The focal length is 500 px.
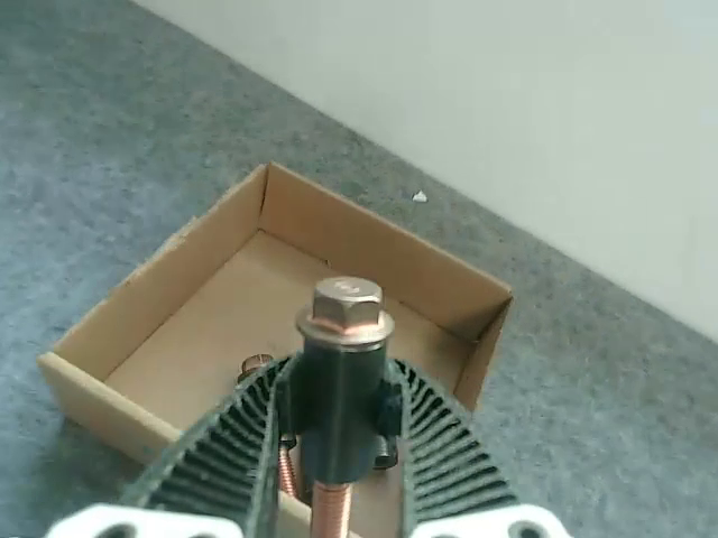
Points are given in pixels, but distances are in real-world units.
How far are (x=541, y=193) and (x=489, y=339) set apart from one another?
5.83 inches

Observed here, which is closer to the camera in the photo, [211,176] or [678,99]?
[678,99]

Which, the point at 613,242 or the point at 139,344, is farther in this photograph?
the point at 613,242

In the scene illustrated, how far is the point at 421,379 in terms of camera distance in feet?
0.361

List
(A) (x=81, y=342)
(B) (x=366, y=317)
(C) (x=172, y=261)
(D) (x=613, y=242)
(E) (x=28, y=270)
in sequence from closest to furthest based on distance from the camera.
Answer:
(B) (x=366, y=317)
(A) (x=81, y=342)
(C) (x=172, y=261)
(E) (x=28, y=270)
(D) (x=613, y=242)

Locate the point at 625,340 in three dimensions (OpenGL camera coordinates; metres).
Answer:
(0.167, -0.047, -0.334)

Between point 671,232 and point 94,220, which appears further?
point 671,232

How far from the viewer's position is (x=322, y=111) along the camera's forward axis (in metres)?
0.421

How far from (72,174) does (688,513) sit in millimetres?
396

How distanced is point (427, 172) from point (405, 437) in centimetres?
33.0

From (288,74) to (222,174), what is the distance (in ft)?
0.417

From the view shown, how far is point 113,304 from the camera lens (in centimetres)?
20.7

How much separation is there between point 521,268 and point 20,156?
0.329 metres

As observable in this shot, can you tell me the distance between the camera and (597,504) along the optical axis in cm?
25.3

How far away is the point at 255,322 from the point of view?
0.886 ft

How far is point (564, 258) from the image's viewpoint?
1.231 ft

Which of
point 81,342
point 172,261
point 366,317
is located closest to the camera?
point 366,317

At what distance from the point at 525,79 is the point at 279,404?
29.1cm

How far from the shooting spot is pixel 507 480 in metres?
0.081

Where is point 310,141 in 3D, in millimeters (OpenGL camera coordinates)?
(-48, 99, -390)

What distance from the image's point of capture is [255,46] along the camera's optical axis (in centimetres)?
42.1

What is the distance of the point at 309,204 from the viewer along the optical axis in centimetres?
28.4

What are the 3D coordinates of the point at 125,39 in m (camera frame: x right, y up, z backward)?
(-0.204, 0.190, -0.419)
